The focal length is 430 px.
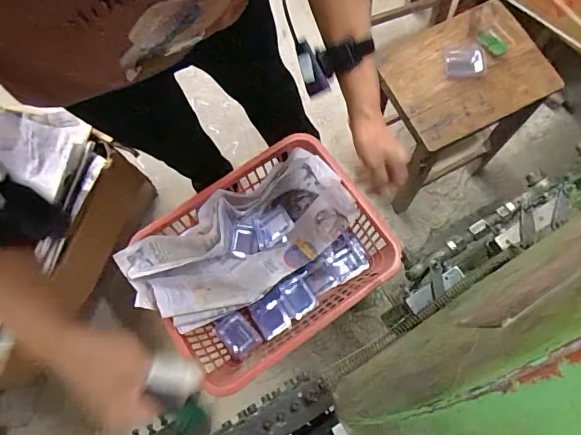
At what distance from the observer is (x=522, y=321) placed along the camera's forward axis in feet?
0.748

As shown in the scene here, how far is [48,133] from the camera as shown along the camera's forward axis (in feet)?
3.725

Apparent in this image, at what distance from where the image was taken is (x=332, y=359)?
1170 mm

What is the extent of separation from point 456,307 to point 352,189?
0.555 m

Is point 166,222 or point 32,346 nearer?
point 166,222

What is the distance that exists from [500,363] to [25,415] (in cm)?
145.6

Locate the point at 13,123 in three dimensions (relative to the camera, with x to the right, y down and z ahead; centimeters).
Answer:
(-72.1, -24.6, 114.5)

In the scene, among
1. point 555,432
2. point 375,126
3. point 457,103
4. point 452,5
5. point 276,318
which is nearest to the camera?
point 555,432

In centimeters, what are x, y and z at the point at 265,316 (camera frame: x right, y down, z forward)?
(-5.5, 22.3, 96.4)

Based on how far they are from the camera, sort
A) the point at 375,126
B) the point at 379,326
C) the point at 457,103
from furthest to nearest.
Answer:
the point at 379,326
the point at 457,103
the point at 375,126

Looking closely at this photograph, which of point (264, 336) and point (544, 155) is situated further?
point (544, 155)

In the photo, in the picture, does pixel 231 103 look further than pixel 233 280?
Yes

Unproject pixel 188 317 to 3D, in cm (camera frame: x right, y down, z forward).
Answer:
(-19.2, 18.9, 81.3)

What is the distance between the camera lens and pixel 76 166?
3.425 feet

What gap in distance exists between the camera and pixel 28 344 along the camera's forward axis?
3.394 ft

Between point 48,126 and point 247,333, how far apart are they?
29.39 inches

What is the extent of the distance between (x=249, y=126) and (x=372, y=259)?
748 millimetres

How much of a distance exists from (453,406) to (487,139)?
109.0cm

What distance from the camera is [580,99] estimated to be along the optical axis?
1331mm

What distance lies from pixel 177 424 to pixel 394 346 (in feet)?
0.891

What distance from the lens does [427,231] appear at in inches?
50.48

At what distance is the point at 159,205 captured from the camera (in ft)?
4.520

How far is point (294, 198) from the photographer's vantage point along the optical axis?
1.004m
